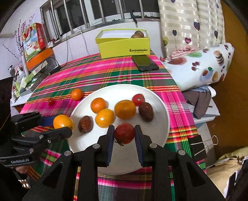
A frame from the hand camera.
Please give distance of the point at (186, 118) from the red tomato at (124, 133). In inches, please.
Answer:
About 5.6 in
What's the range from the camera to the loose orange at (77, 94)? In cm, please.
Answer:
About 24.0 cm
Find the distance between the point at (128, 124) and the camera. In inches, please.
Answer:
About 4.5 in
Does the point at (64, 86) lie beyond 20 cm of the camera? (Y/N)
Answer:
Y
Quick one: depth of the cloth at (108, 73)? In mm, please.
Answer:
About 344 mm
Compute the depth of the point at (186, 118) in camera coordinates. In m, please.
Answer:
About 0.165 m
